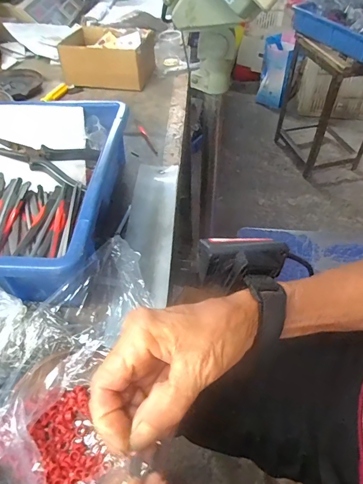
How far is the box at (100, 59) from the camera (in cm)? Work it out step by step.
Endpoints: (58, 54), (155, 61)
Actual size ≈ 18.1 cm
Size in the image = √((155 - 58)² + (61 - 54)²) = 97 px
Focal length ≈ 350 px
Distance from the camera = focal length × actual size / size in the image = 350 × 18.1 / 97 = 65.3 cm
